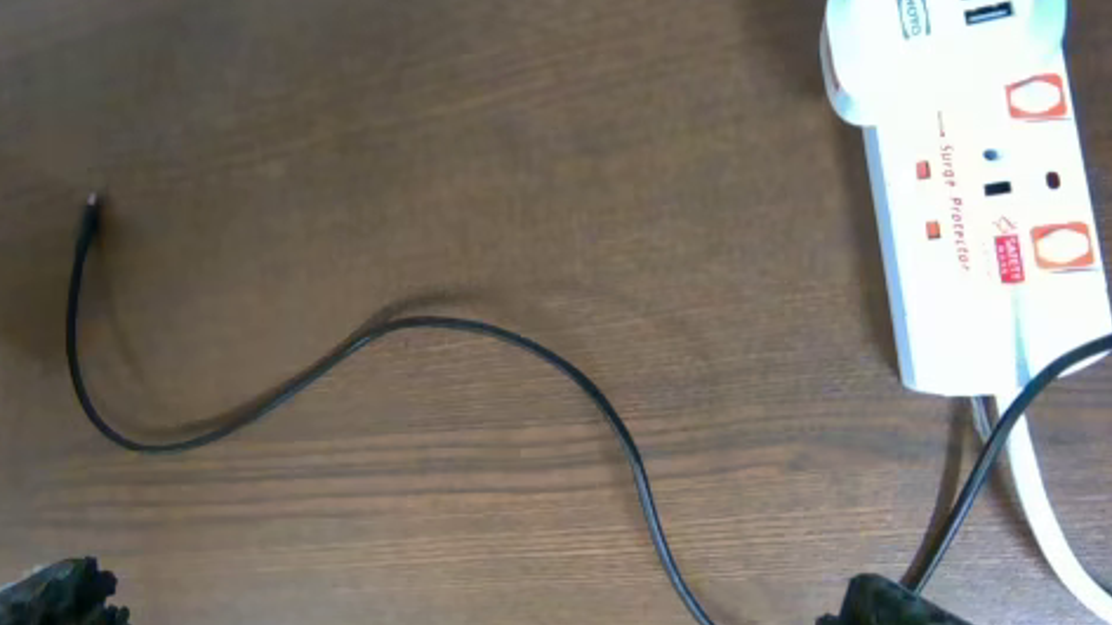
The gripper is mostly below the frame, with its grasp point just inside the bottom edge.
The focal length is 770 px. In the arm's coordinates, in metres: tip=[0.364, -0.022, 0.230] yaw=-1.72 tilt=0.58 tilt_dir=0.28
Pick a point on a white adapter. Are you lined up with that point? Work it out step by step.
White adapter: at (945, 76)
Where the gripper would land: (629, 461)
Gap right in the picture ≈ 0.109 m
Gap up in the picture ≈ 0.133 m
Picture right, in the arm's axes = (cos(yaw), sin(yaw)) = (cos(-1.72), sin(-1.72)) = (-0.149, -0.989)
Picture up, in the arm's axes = (-sin(yaw), cos(yaw)) = (0.989, -0.149)
Move = gap right * picture right + gap up * picture up = 0.109 * (-0.149, -0.989) + 0.133 * (0.989, -0.149) = (0.115, -0.128) m
Target = tip + move = (0.364, -0.022) + (0.115, -0.128) = (0.479, -0.150) m
Length of the move = sqrt(0.115^2 + (-0.128)^2) = 0.172 m
Lined up (within 0.02 m)? 0.172 >= 0.02, so no
